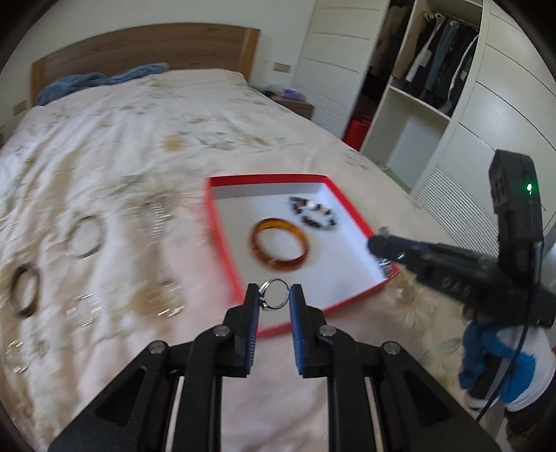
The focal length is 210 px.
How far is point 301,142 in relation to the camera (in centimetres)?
52.8

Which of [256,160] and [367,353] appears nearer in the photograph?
[367,353]

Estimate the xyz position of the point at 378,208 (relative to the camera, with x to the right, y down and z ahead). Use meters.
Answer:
(0.196, -0.048, 0.371)

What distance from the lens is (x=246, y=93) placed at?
0.957 meters

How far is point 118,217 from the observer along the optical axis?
230mm

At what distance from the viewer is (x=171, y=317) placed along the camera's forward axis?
18.1 cm

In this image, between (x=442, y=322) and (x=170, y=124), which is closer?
(x=442, y=322)

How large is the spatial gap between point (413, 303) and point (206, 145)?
1.574 feet

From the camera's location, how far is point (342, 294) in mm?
246

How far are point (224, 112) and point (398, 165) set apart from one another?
1.605 metres

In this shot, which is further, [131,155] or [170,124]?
[170,124]

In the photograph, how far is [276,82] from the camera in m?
1.627

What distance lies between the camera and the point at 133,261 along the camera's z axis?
0.199 meters

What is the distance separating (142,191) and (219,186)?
128 mm

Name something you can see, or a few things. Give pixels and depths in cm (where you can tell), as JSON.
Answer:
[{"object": "silver ring", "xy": [276, 294]}, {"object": "dark beaded bracelet", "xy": [312, 212]}, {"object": "amber bangle", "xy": [279, 249]}, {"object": "silver bangle", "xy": [85, 236]}, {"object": "red box", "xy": [222, 239], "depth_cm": 20.6}, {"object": "wardrobe", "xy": [434, 87]}]

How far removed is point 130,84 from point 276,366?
131.5cm

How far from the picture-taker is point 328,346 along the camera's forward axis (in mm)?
72

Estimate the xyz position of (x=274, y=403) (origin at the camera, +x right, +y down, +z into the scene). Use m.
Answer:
(0.000, 0.148, 0.143)
